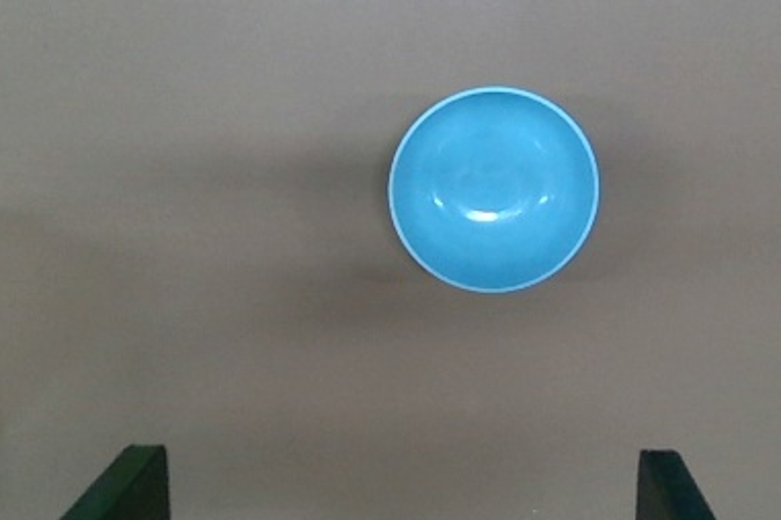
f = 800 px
Q: What's the forward offset of the muted blue bowl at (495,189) from the fingertips along the tool axis, in cm? Use a full sentence.
A: The forward offset of the muted blue bowl from the gripper's fingertips along the gripper's axis is 38.3 cm.
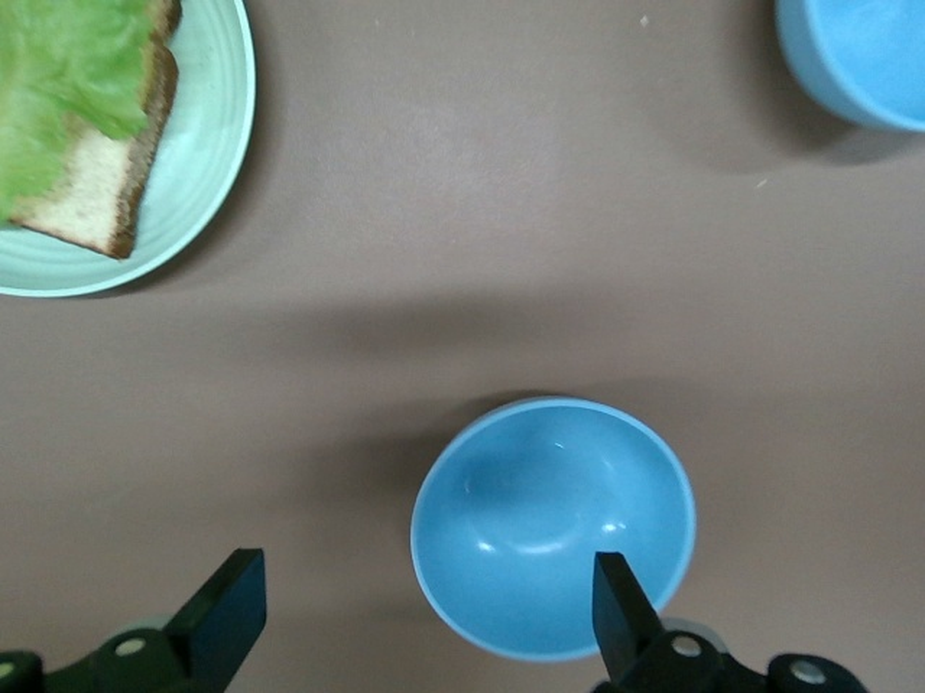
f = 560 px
Q: What's the forward offset of the blue bowl at (554,526) from the fingertips along the tool axis, in cm? Use a full sentence.
A: The forward offset of the blue bowl at (554,526) from the gripper's fingertips along the gripper's axis is 13.5 cm.
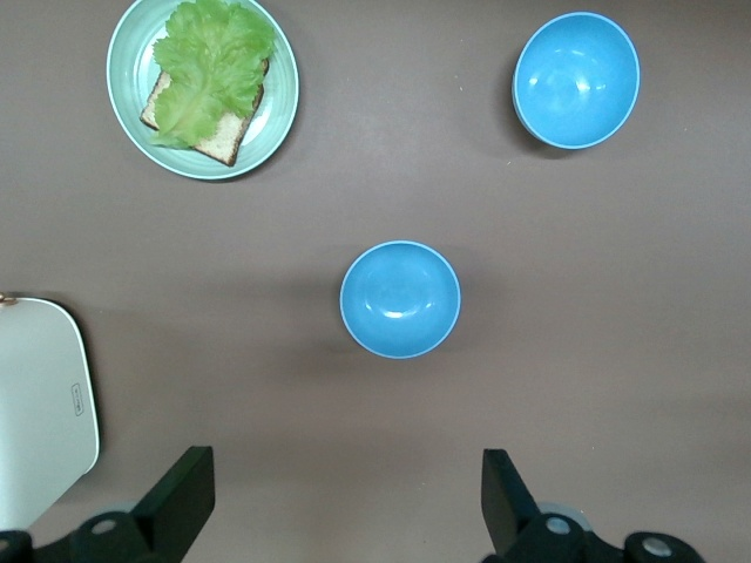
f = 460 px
Q: What's the forward offset of the muted blue bowl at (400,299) from the fingertips along the tool axis, in cm? Use a full sentence.
A: The forward offset of the muted blue bowl from the gripper's fingertips along the gripper's axis is 38.3 cm.
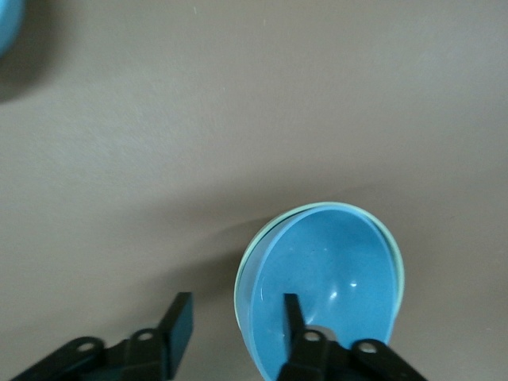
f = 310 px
Q: What's the forward offset of the blue bowl at (333,294) from the fingertips along the tool axis, in cm? Use a full sentence.
A: The forward offset of the blue bowl at (333,294) from the gripper's fingertips along the gripper's axis is 10.6 cm.
